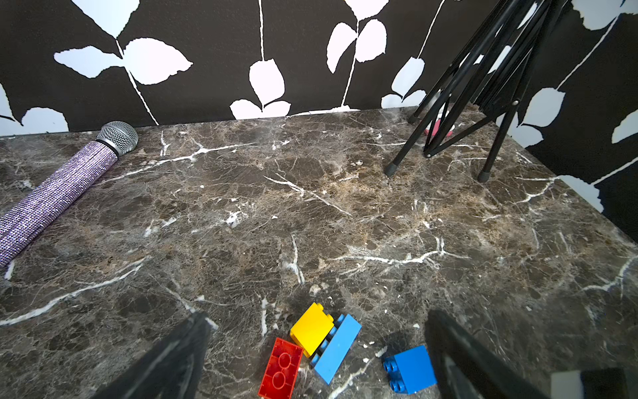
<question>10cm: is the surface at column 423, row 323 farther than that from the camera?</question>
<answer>Yes</answer>
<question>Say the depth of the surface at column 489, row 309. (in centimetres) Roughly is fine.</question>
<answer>31cm</answer>
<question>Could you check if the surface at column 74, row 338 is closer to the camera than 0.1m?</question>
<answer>No</answer>
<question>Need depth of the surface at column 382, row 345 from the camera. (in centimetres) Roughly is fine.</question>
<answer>27cm</answer>
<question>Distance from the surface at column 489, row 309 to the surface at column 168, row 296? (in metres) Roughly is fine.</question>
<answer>0.43m</answer>
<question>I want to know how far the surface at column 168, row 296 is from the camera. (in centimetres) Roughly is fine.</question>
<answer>28cm</answer>
